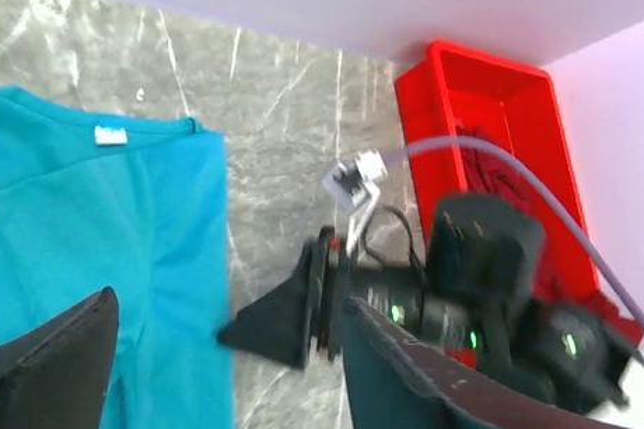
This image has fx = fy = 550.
- To measure how far the small white label seen at column 107, row 136 is from the gripper, holding the tape's zero end at the gripper, which way would the tape run as seen from the camera, left or right?
A) left
B) right
- A)
- To put the small white label seen at column 107, row 136 dead centre, is aiming the camera a bit more to the right the correct fix?
A) no
B) yes
- A)
- If something struck the teal cloth seen at column 81, row 216 on its left as seen in the photo, would the teal cloth seen at column 81, row 216 move toward the middle or the edge of the frame?
A) the middle
B) the edge
- A)
